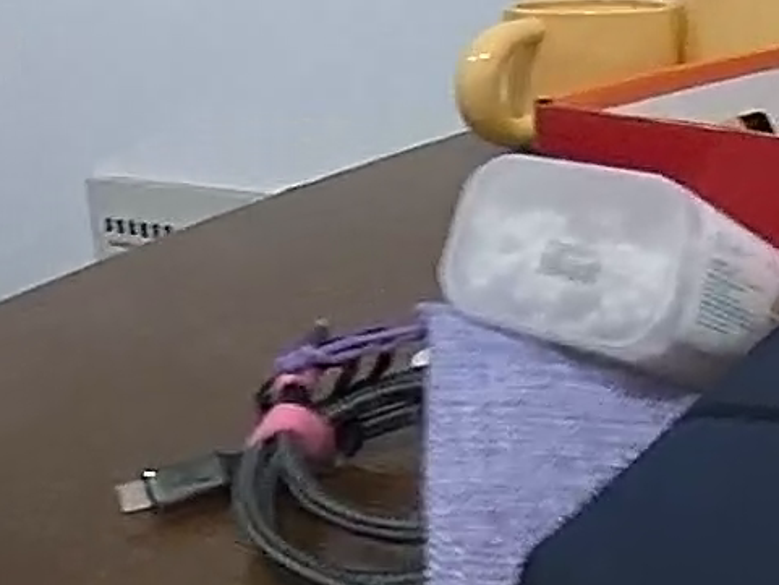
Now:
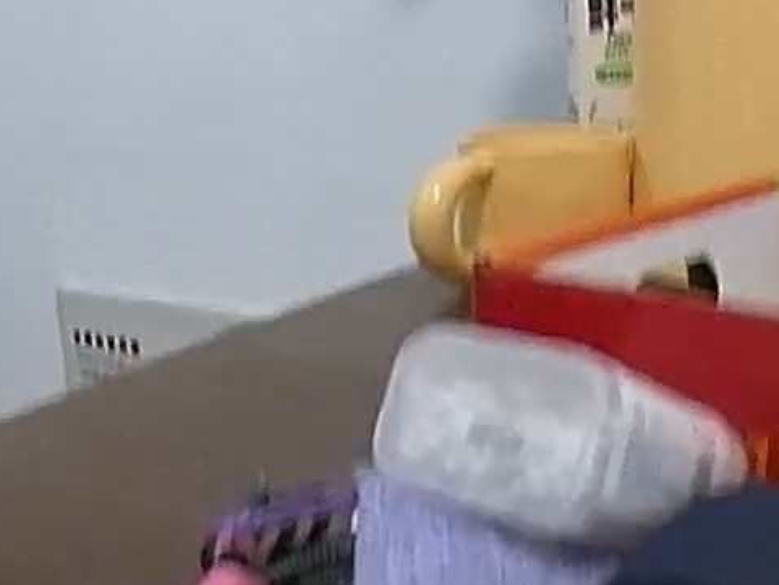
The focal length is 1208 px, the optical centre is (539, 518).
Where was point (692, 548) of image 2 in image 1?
[777, 375]
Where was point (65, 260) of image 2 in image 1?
[95, 149]
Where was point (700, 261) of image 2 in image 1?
[756, 117]
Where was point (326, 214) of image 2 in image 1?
[363, 93]
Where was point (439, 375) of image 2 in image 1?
[509, 205]
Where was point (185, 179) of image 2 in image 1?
[218, 62]
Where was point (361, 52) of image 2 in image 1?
out of view
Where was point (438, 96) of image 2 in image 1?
out of view
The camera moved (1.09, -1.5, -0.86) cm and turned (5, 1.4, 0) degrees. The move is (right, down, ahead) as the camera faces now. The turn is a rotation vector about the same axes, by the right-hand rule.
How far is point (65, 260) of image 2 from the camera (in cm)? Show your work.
In image 1: (95, 149)
Lens distortion: too large to triangulate
Estimated depth ≈ 132.8 cm
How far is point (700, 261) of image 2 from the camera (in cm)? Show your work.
In image 1: (756, 117)
Lens distortion: too large to triangulate
Estimated depth ≈ 48.1 cm
